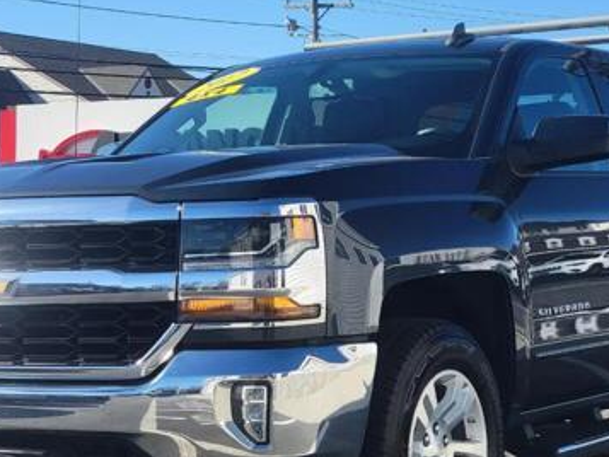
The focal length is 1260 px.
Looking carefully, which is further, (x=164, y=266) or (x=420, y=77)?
(x=420, y=77)

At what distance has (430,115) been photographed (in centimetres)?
510

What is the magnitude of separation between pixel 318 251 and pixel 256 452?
2.00 feet

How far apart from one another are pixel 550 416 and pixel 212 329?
1933mm

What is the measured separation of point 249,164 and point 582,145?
1345 mm

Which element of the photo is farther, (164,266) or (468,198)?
(468,198)

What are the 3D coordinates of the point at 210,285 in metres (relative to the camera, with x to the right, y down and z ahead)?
(-0.27, 0.17, 3.70)

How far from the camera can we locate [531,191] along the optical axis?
4.85 m

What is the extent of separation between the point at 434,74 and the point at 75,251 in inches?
80.5

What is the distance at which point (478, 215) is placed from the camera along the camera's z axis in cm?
451

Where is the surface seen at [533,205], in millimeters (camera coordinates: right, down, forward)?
(877, -88, 4828)

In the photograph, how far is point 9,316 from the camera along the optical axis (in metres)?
3.94

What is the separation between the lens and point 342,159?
14.1 feet

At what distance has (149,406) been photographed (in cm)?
366

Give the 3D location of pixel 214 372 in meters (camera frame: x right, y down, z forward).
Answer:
(-0.26, 0.41, 3.64)

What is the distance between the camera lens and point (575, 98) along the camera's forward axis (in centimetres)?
568

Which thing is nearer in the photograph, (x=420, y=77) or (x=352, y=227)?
(x=352, y=227)

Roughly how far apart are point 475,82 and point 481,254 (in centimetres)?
101

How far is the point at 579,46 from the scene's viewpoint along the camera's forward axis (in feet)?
19.1

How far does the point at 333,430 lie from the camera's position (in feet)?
12.3

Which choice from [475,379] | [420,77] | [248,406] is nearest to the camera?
[248,406]

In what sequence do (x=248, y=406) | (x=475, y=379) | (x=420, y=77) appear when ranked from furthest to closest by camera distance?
1. (x=420, y=77)
2. (x=475, y=379)
3. (x=248, y=406)

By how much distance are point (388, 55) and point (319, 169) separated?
1.71 m
